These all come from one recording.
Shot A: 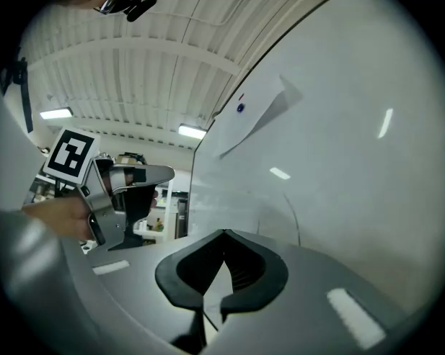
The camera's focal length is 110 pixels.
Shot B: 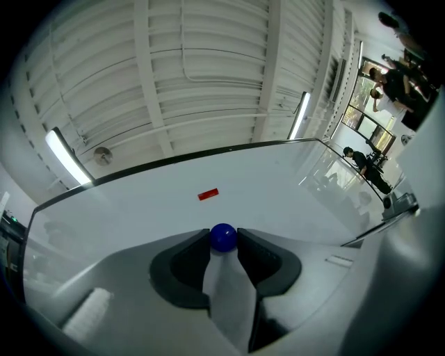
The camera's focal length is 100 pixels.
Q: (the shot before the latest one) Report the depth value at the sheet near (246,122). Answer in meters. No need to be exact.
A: I'd estimate 0.28 meters.
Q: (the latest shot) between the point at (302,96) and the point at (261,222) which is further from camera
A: That would be the point at (302,96).
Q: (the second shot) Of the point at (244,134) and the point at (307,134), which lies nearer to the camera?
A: The point at (244,134).
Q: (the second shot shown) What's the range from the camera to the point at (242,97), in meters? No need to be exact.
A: 1.26 meters or so.
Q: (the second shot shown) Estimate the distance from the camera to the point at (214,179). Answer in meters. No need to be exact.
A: It's 0.16 meters away.
